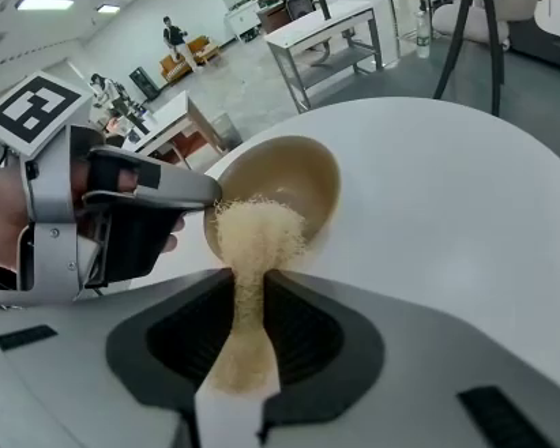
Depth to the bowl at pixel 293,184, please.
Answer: The bowl at pixel 293,184 appears at a camera distance of 17.9 cm.
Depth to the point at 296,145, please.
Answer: The point at 296,145 appears at a camera distance of 15.8 cm.
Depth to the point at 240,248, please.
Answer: The point at 240,248 appears at a camera distance of 11.1 cm.
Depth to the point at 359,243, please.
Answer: The point at 359,243 appears at a camera distance of 16.6 cm.
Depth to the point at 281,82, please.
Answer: The point at 281,82 appears at a camera distance of 216.5 cm.
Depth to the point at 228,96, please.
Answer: The point at 228,96 appears at a camera distance of 256.3 cm.
